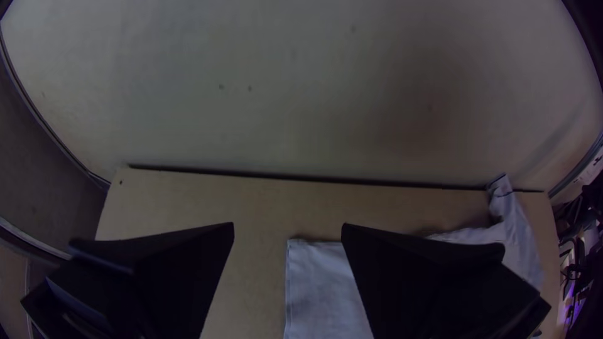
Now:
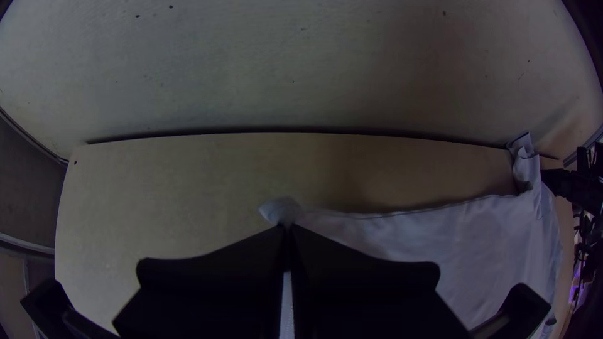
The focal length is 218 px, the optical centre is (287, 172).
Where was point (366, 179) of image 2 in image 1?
[369, 217]
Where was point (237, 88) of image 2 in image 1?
[284, 148]
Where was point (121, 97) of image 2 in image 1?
[184, 138]
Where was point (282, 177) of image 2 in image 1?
[312, 214]
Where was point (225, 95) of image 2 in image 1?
[274, 151]
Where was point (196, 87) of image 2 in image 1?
[254, 143]
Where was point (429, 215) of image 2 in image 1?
hidden
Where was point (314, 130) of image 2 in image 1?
[333, 179]
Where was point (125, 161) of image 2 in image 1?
[179, 190]
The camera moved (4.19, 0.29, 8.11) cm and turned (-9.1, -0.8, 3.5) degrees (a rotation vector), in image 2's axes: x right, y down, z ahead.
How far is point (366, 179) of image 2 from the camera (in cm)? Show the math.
Match in image 1: (369, 217)
Lens distortion: small
Corrected for the turn = (369, 217) rotated by (9.1, 0.8, -3.5) degrees = (373, 177)
Parallax in x = 373 - 366 = 7 px, too small to triangulate
Depth: about 20.0 cm
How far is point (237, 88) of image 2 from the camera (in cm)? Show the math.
Match in image 1: (284, 148)
Lens distortion: too large to triangulate
Depth: about 18.0 cm
